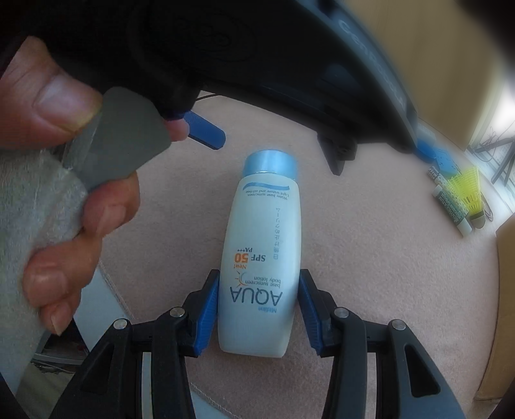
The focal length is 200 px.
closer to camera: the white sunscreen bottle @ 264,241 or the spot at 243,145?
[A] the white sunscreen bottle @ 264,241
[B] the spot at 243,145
A
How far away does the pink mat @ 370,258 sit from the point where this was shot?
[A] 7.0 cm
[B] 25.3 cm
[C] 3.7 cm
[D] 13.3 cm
D
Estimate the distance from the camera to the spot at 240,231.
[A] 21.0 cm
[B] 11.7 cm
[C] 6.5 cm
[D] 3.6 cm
B
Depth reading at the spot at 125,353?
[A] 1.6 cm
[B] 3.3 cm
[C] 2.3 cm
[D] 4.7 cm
D
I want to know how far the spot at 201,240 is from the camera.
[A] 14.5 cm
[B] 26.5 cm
A
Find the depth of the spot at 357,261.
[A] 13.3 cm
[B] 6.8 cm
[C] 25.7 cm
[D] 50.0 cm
A
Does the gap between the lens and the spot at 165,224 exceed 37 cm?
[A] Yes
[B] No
B
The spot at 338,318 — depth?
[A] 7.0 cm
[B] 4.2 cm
A
